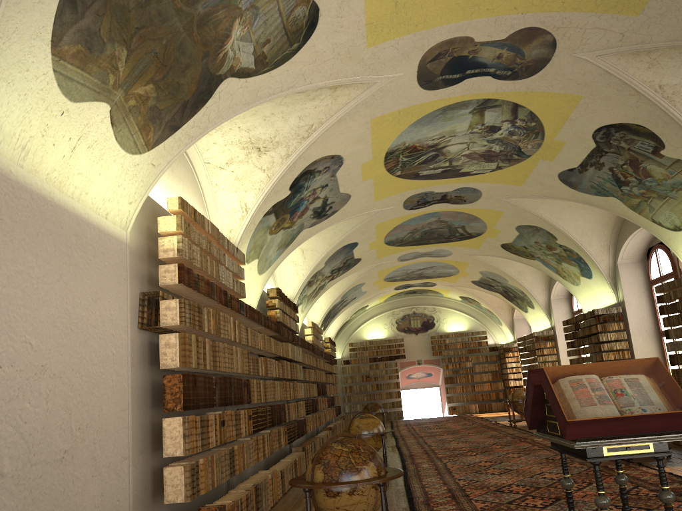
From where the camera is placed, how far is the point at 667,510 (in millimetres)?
5874

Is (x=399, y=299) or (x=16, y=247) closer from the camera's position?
(x=16, y=247)

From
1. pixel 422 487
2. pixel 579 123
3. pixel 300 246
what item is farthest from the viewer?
pixel 300 246

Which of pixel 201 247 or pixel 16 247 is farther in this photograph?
pixel 201 247

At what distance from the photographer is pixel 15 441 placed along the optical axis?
5.00 meters

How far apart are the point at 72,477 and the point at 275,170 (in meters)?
7.28

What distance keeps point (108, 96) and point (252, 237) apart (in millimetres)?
6695

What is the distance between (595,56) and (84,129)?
8565mm

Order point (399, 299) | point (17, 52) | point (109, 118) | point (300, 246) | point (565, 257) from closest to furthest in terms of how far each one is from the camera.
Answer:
point (17, 52) < point (109, 118) < point (300, 246) < point (565, 257) < point (399, 299)

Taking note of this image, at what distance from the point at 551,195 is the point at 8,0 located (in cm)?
1501

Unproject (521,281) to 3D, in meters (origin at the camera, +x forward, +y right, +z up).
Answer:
(26.83, 8.19, -0.66)

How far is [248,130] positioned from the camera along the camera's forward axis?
35.8 feet

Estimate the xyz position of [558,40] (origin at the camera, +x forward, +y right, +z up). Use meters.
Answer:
(10.02, 3.69, 3.86)

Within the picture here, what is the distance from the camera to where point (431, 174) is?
634 inches

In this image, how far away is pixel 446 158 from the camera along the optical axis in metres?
15.1

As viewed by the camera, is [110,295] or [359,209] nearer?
[110,295]

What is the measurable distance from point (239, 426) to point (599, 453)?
245 inches

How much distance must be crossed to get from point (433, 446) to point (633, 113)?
11.2 meters

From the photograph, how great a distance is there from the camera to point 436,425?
27018mm

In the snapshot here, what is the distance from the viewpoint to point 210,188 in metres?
11.9

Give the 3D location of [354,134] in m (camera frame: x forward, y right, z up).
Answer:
(12.20, 0.28, 2.75)

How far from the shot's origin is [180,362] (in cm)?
784

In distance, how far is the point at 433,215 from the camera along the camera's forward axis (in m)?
20.0
